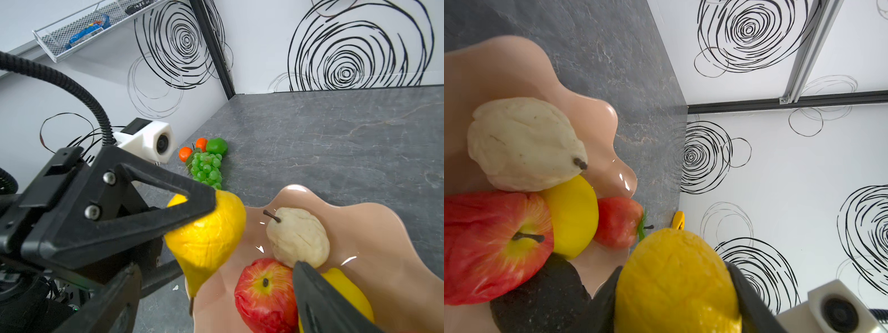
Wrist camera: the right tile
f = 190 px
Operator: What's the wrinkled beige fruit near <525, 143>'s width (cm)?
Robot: 7.2 cm.
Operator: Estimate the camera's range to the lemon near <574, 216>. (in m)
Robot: 0.177 m.
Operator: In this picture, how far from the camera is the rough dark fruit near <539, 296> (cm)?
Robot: 14.4 cm.
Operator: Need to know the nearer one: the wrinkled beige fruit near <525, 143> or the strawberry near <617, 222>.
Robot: The wrinkled beige fruit.
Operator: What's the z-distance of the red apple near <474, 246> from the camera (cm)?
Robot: 10.5 cm.
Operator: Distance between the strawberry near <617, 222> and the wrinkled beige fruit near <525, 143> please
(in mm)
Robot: 128 mm.
